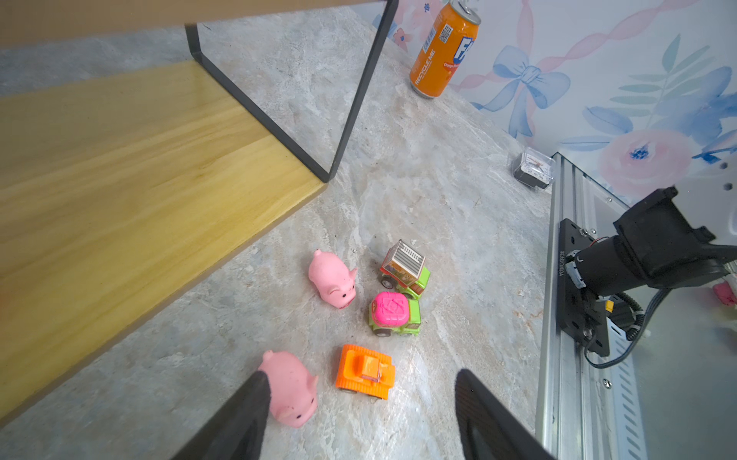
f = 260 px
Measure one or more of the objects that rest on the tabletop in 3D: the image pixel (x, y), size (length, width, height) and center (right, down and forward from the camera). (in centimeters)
1. orange toy vehicle: [365, 370], [4.1, 2.8, 3.4], [-0.2, 10.0, 19.3] cm
2. green toy truck: [390, 312], [4.7, 2.8, 3.5], [2.2, 7.0, 22.3] cm
3. pink toy pig: [335, 284], [4.6, 2.9, 2.9], [-3.3, 4.2, 21.8] cm

